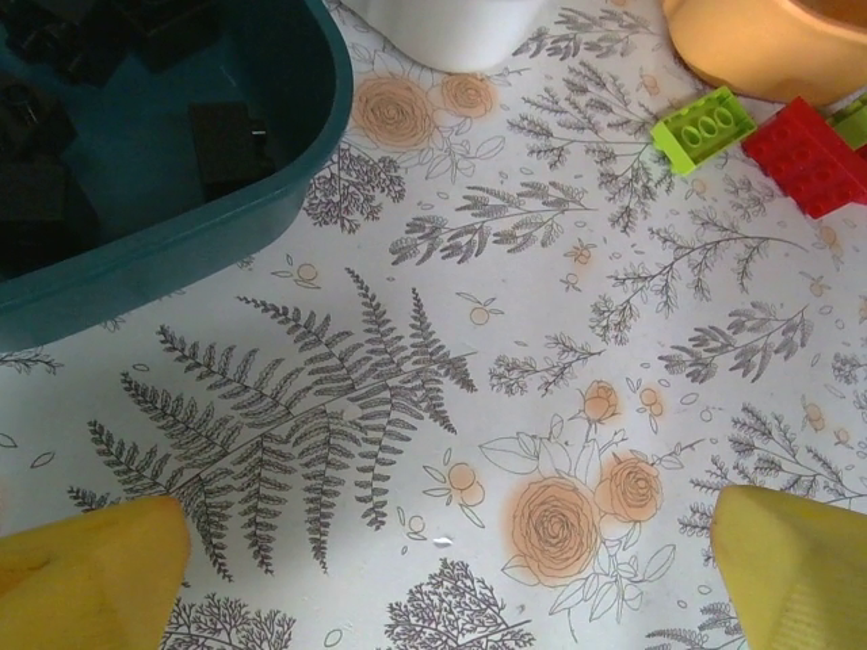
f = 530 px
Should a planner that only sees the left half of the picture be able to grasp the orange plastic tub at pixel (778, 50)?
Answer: No.
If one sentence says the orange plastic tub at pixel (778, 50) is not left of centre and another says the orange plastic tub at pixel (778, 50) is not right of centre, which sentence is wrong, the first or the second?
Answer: The second.
